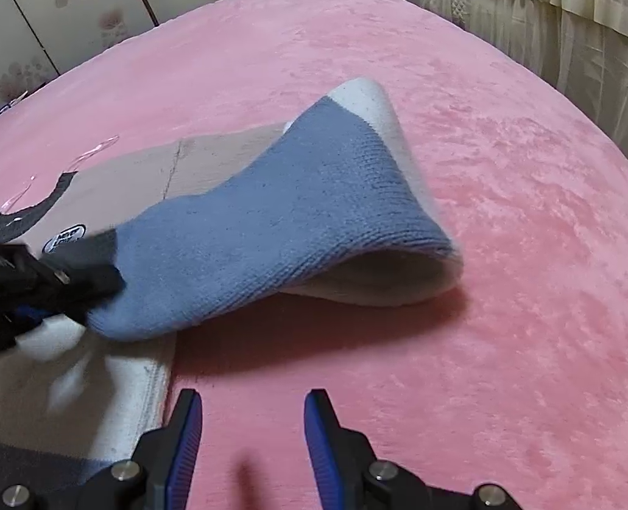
The sleeve @ <281, 224> has a depth from the camera of 15.7 centimetres.
By my estimate, the spot at pixel <379, 429> is 13.2 centimetres from the camera.
The distance of the sleeve @ <281, 224> from the spot at pixel <432, 380> is about 8.9 centimetres.
The distance from the spot at pixel <379, 429> to the spot at pixel <155, 46> is 102.3 centimetres.
